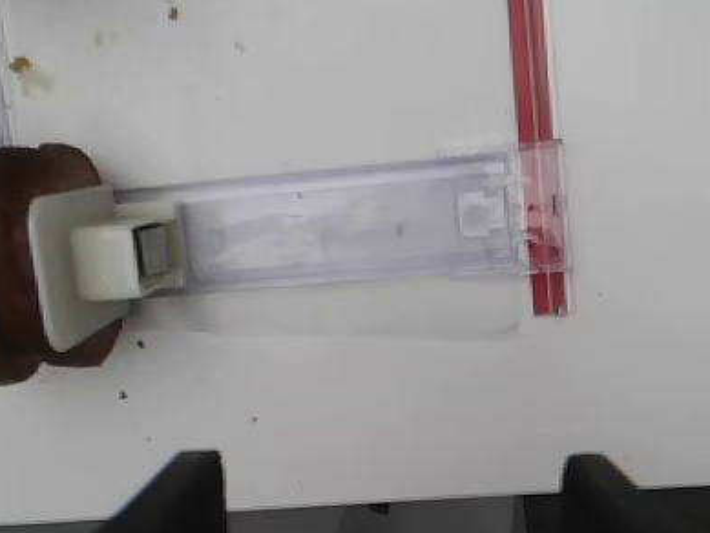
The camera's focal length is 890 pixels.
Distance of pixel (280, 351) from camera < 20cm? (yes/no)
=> No
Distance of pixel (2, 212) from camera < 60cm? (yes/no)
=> Yes
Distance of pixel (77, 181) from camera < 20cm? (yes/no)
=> No
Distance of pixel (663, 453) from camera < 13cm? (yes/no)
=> No
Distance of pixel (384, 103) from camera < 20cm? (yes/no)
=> No
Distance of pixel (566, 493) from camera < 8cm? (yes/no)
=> No
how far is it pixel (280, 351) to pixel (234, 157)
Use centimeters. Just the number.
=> 6.2
